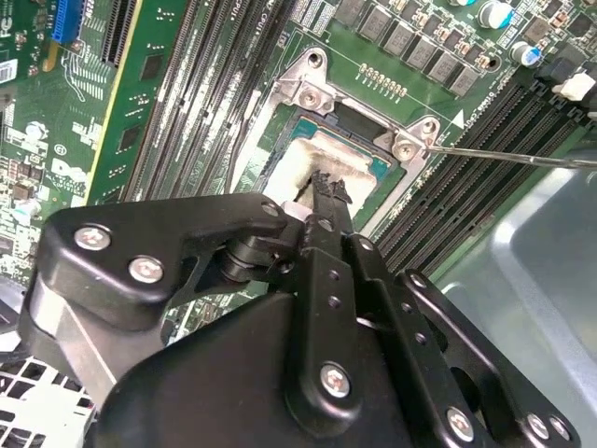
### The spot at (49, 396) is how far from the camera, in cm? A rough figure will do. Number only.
24

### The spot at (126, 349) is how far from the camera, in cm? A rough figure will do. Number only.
6

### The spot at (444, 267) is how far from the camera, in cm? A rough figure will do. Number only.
20

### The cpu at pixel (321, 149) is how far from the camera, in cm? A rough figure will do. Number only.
16

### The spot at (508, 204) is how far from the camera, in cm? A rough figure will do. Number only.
18

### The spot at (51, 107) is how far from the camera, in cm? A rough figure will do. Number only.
15

